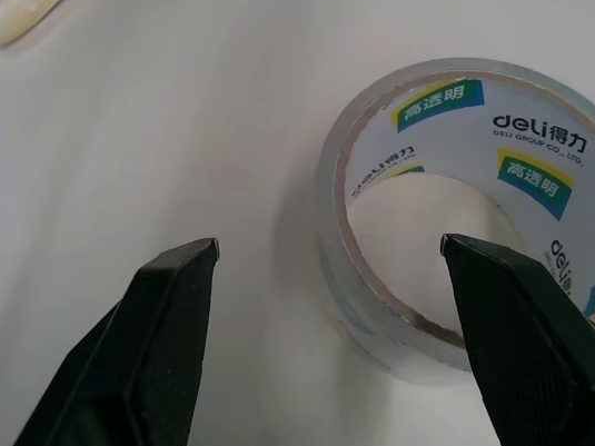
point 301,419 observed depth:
13 centimeters.
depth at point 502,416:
7 centimeters.
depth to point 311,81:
18 centimeters.
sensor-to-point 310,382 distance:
13 centimeters.
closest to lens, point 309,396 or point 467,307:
Point 467,307.
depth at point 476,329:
8 centimeters.
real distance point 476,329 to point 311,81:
13 centimeters.
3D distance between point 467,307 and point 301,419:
6 centimeters.
